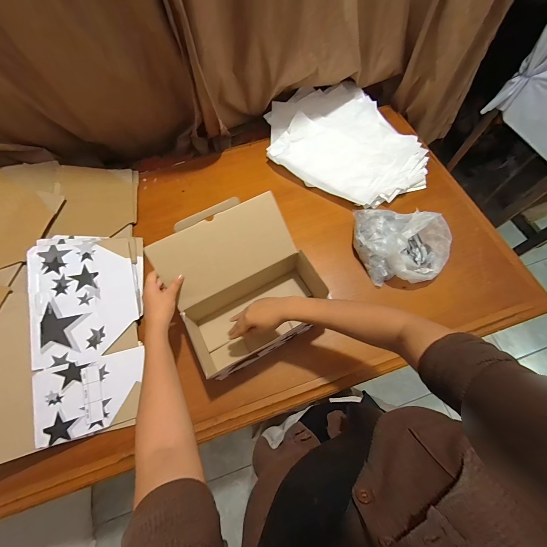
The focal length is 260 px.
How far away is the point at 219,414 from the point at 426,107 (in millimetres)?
1061

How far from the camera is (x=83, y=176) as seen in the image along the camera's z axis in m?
0.735

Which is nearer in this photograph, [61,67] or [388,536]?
[388,536]

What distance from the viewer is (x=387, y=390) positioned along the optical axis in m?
1.195

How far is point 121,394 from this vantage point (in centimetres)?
54.6

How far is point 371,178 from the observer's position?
0.730 metres

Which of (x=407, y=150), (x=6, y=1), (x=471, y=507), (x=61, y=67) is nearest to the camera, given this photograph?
(x=471, y=507)

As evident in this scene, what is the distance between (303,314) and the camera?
434 millimetres

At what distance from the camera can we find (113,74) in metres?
0.612

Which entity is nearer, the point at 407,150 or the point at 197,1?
the point at 197,1

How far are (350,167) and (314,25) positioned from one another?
34.2 cm

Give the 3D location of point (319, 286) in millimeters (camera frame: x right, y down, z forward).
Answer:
(96, 28, 540)

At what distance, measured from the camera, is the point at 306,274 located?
1.915ft

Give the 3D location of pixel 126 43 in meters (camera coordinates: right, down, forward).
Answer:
(-0.329, -0.514, 0.571)

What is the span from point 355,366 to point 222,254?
1.277 ft

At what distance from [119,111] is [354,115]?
704mm

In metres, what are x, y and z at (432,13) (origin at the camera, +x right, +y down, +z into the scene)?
(0.392, -0.641, 0.629)

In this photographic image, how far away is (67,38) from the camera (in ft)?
1.731

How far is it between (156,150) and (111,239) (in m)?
0.547

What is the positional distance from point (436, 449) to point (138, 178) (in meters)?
0.907

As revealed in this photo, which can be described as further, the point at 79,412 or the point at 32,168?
the point at 32,168

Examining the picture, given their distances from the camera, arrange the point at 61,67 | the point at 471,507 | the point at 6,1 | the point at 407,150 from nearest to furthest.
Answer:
1. the point at 471,507
2. the point at 6,1
3. the point at 61,67
4. the point at 407,150

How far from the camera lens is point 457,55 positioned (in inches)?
26.93
